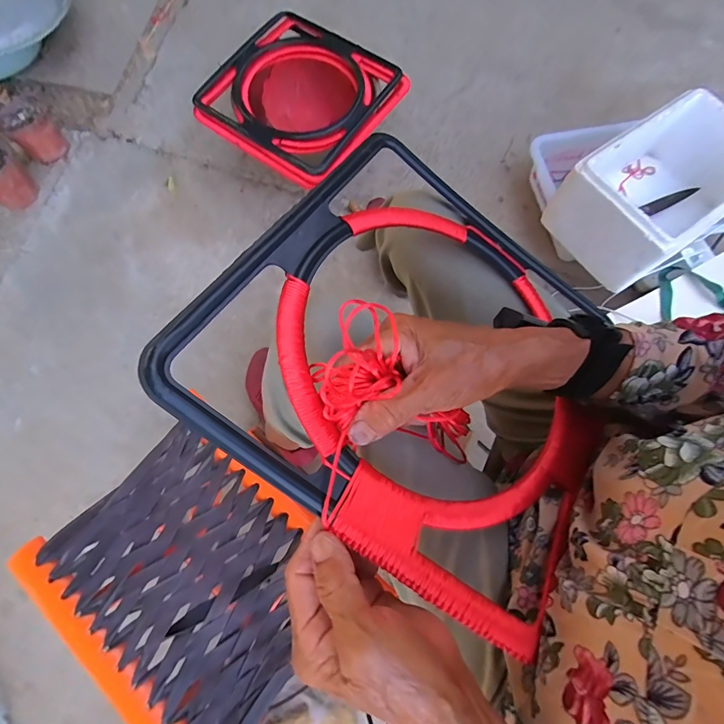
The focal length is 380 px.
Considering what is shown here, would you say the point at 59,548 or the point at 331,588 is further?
the point at 59,548

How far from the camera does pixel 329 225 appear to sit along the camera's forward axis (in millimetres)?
312

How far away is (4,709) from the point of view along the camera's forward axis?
59.4cm

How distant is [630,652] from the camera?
0.625 feet

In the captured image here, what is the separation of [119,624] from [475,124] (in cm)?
120.8

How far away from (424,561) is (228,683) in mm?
281

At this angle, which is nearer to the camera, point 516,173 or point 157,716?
point 157,716

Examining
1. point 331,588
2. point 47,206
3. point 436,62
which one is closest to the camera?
point 331,588

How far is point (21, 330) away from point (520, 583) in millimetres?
976

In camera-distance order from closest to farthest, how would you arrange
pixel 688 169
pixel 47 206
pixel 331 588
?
1. pixel 331 588
2. pixel 688 169
3. pixel 47 206

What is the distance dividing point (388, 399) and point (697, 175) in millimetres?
919

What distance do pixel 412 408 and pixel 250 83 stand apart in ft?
2.936

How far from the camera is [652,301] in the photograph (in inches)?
29.50

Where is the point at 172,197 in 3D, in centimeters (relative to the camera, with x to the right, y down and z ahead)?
(-44.2, -38.3, 89.2)

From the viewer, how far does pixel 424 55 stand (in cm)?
105.8

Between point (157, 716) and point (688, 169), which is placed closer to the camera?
point (157, 716)

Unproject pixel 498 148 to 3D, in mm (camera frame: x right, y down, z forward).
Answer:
(337, -528, 959)

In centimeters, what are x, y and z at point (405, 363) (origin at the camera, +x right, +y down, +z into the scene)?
(2.8, 0.2, 24.5)

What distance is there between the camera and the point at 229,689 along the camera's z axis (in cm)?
37.0

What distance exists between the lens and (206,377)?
0.764m

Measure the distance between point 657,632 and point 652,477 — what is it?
8.5 centimetres

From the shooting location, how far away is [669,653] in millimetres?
179

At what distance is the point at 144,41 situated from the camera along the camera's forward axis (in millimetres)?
1065
